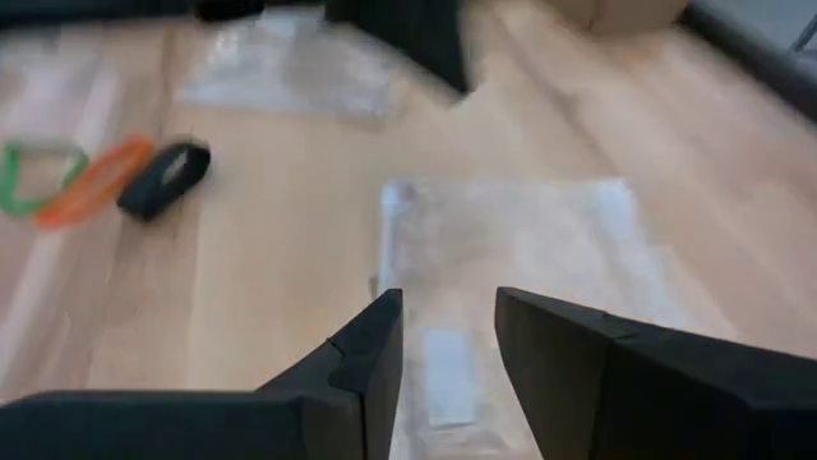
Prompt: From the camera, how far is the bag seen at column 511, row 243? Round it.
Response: 24 cm

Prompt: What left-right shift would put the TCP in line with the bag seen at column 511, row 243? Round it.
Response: right 5 cm

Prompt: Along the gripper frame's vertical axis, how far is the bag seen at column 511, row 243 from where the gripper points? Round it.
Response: down 3 cm

